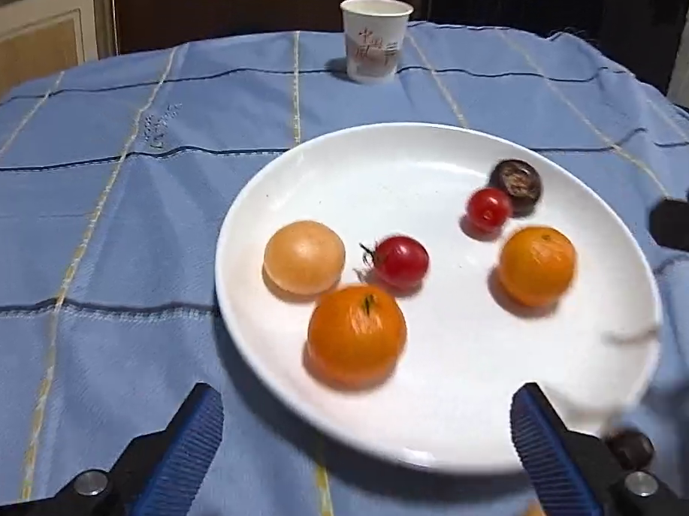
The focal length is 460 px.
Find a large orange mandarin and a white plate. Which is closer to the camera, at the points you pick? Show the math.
Large orange mandarin: at (357, 324), depth ≈ 20.0 cm
White plate: at (373, 182), depth ≈ 32.2 cm
Compare the depths: 20.0 < 32.2
Closer: large orange mandarin
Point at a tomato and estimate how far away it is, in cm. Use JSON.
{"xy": [491, 209], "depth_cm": 28.5}
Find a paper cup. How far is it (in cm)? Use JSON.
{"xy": [373, 23], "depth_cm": 40.9}
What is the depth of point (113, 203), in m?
0.311
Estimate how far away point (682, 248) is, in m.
0.140
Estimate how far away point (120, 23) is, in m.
0.995
